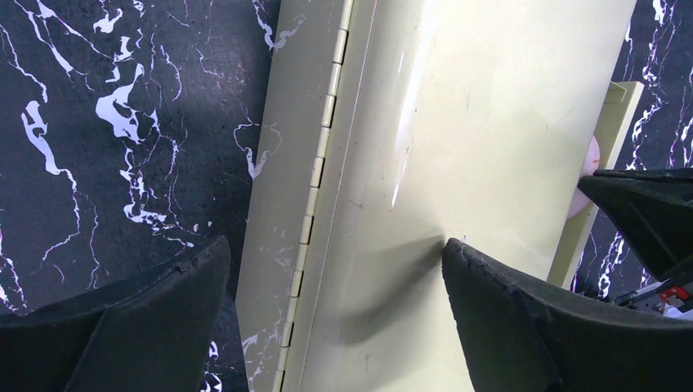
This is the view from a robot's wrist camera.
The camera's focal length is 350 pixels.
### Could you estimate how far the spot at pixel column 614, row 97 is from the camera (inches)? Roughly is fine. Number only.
10

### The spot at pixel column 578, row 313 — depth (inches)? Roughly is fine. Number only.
3

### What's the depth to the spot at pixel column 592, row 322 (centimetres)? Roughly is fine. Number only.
6

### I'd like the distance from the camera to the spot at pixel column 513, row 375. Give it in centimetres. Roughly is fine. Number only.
9

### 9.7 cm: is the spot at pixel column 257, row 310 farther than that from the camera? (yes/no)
Yes.

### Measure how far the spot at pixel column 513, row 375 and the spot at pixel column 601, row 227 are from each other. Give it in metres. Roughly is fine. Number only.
0.51

